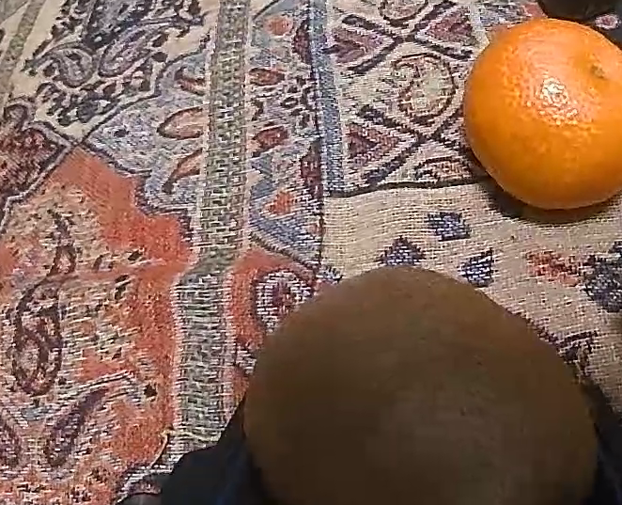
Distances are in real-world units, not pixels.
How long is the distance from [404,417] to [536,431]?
0.067 feet

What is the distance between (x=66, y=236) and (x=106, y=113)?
4.6 centimetres

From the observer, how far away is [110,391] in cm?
14.1

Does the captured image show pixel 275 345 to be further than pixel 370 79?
No

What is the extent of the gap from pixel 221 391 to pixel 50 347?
55 millimetres

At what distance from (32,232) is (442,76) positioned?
0.14m

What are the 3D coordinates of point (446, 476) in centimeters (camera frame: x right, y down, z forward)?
(1.8, 3.2, 7.6)

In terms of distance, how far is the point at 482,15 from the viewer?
0.572ft

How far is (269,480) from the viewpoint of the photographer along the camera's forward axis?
0.09 metres

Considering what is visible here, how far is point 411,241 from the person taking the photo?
143 millimetres

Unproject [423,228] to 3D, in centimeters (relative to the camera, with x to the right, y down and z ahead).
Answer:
(2.8, -0.6, 14.4)

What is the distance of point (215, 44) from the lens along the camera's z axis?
0.628ft

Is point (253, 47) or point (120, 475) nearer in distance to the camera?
point (120, 475)

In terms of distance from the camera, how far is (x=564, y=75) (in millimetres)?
113

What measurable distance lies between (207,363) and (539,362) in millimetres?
81

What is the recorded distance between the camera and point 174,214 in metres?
0.16

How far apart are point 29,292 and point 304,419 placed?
0.369 feet

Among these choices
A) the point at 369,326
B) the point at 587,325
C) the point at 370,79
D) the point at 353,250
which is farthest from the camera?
the point at 370,79

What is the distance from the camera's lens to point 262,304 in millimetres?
142

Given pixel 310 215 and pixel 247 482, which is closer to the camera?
pixel 247 482

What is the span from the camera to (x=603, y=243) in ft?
0.43

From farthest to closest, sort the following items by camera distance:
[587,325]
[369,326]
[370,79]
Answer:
[370,79], [587,325], [369,326]

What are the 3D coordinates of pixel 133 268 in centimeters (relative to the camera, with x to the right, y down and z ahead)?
(-4.9, 0.4, 15.6)
